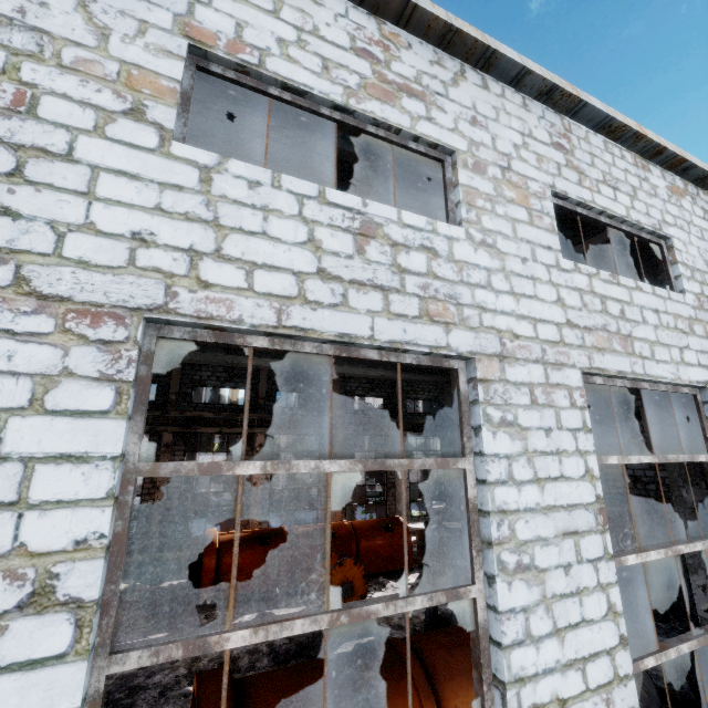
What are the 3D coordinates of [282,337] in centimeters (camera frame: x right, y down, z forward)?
(-59, -13, 291)

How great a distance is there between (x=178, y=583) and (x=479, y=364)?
17.0m

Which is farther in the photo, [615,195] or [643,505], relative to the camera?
[643,505]

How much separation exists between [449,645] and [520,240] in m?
7.07

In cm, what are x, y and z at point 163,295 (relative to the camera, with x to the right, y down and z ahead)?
(-135, -41, 251)

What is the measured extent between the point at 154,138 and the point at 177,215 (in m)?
0.66

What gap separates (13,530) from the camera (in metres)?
1.92

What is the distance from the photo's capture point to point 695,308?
18.7 ft

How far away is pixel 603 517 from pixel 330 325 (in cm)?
353

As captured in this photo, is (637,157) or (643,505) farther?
(643,505)

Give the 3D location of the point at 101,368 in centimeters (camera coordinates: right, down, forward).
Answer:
(-161, 10, 225)

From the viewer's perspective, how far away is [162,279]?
2.53m

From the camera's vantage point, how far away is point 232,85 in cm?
336

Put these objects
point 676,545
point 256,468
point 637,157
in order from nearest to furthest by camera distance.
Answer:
1. point 256,468
2. point 676,545
3. point 637,157

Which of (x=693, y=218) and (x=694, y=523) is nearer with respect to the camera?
(x=694, y=523)

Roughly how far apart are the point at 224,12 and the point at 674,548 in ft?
25.0

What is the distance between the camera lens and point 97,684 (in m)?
2.01

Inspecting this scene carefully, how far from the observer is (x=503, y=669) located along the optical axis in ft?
9.45

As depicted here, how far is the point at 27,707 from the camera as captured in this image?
1.78m

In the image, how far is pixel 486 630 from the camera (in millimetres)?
3053

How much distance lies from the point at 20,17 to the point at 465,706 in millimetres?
9637

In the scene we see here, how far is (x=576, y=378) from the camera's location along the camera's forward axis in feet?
13.5

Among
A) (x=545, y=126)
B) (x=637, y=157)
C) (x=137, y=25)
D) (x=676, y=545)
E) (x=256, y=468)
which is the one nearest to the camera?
(x=256, y=468)
